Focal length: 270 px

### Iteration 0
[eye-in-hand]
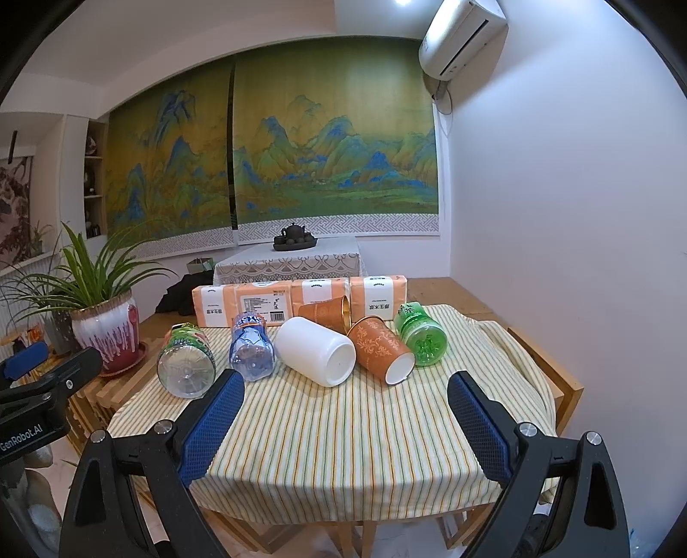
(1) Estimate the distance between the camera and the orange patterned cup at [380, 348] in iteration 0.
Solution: The estimated depth of the orange patterned cup at [380, 348] in iteration 0 from the camera is 13.0 inches.

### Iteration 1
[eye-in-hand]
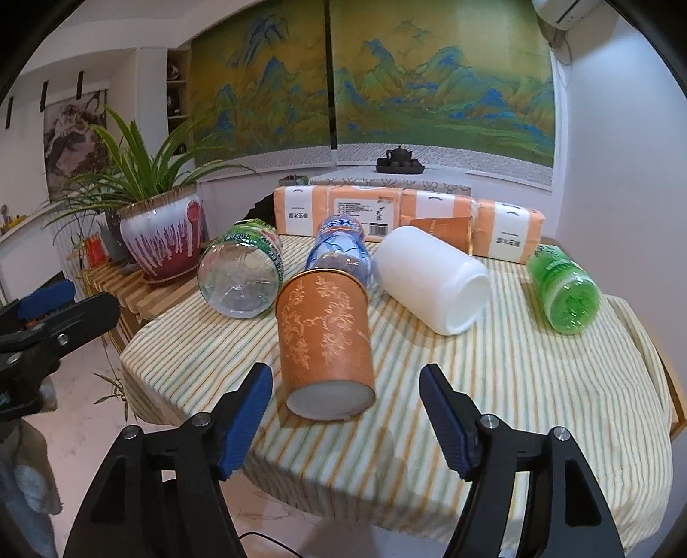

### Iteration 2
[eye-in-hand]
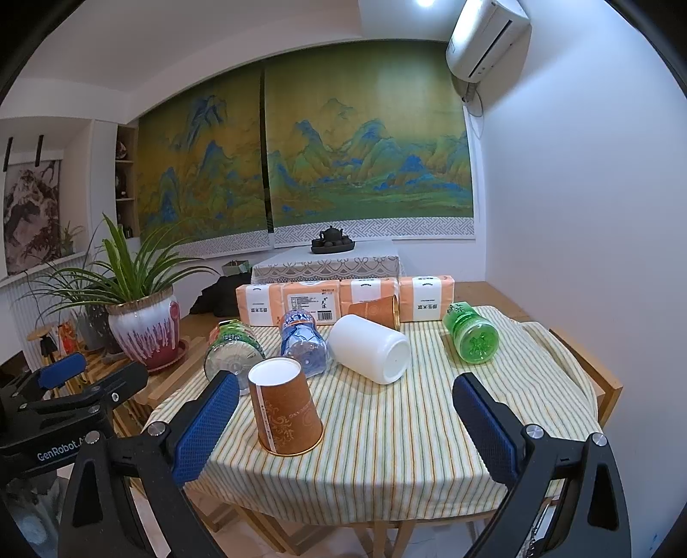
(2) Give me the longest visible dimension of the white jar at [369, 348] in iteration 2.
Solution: The span of the white jar at [369, 348] in iteration 2 along its longest direction is 4.6 inches.
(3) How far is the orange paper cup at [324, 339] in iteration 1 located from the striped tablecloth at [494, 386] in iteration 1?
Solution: Straight-line distance, the orange paper cup at [324, 339] in iteration 1 to the striped tablecloth at [494, 386] in iteration 1: 5.4 inches.
